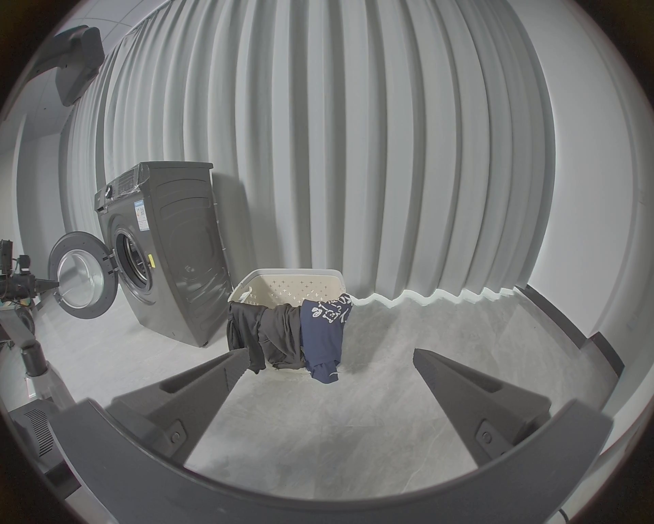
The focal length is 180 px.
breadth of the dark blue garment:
11.9 cm.
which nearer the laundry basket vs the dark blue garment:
The dark blue garment.
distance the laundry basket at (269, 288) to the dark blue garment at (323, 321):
37.8 cm.
